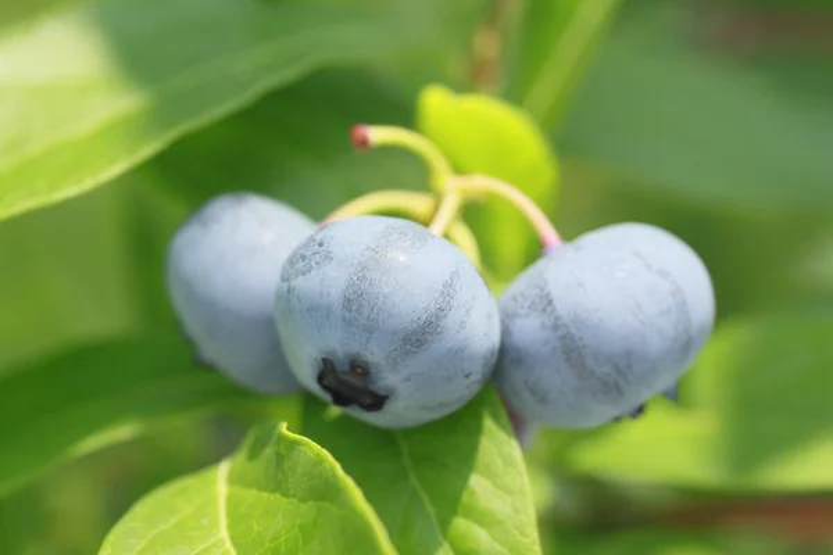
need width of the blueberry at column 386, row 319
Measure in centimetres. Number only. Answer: 1.5
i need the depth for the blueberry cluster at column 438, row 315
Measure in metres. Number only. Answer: 0.102
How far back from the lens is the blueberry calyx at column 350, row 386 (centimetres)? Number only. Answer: 10.4
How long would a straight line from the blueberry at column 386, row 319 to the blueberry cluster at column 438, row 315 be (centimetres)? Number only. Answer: 0.3
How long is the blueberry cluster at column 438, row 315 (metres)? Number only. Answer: 0.035
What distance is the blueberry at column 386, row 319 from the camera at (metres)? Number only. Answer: 0.101
